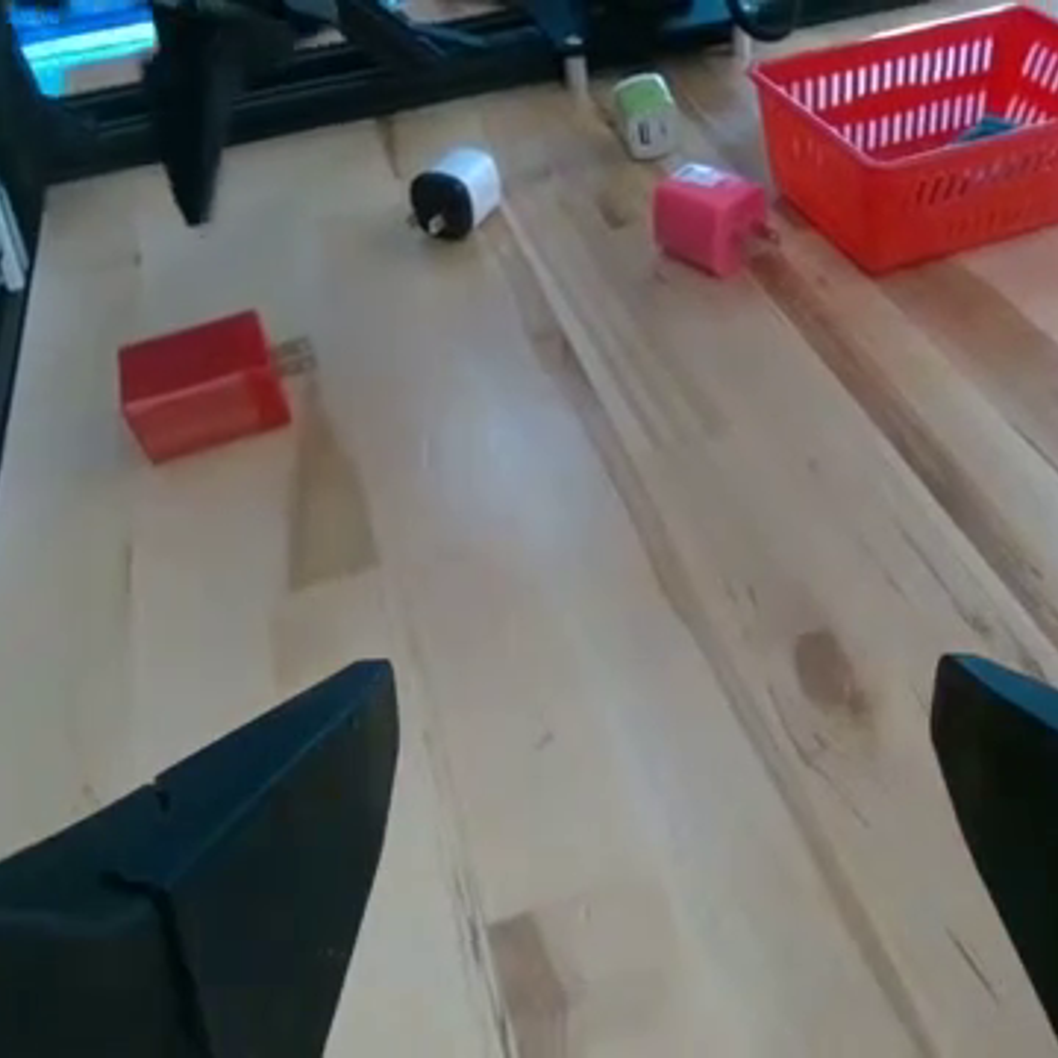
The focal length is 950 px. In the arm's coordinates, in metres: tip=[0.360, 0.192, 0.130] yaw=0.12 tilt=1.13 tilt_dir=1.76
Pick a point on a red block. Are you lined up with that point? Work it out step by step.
Red block: pixel (201, 386)
Where the gripper would land if lowered vertically: (738, 1047)
Gap right in the image ≈ -0.173 m
Gap up in the image ≈ 0.217 m
Image right, in the arm's axes = (cos(yaw), sin(yaw)) = (cos(0.12), sin(0.12)) = (0.993, 0.120)
Image up, in the arm's axes = (-sin(yaw), cos(yaw)) = (-0.120, 0.993)
Move = gap right × image right + gap up × image up = -0.173 × (0.993, 0.120) + 0.217 × (-0.120, 0.993) = (-0.198, 0.195) m
New position = tip + move = (0.360, 0.192) + (-0.198, 0.195) = (0.162, 0.387) m
Distance to move = √((-0.198)² + 0.195²) = 0.278 m
Lined up (within 0.02 m)? 0.278 ≥ 0.02, so no
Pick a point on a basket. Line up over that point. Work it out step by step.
Basket: pixel (912, 192)
Where the gripper would land if lowered vertically: (738, 1047)
Gap right in the image ≈ 0.100 m
Gap up in the image ≈ 0.295 m
Image right, in the arm's axes = (cos(yaw), sin(yaw)) = (cos(0.12), sin(0.12)) = (0.993, 0.120)
Image up, in the arm's axes = (-sin(yaw), cos(yaw)) = (-0.120, 0.993)
Move = gap right × image right + gap up × image up = 0.100 × (0.993, 0.120) + 0.295 × (-0.120, 0.993) = (0.064, 0.305) m
New position = tip + move = (0.360, 0.192) + (0.064, 0.305) = (0.424, 0.497) m
Distance to move = √(0.064² + 0.305²) = 0.312 m
Already lined up (within 0.02 m)? 0.312 ≥ 0.02, so no
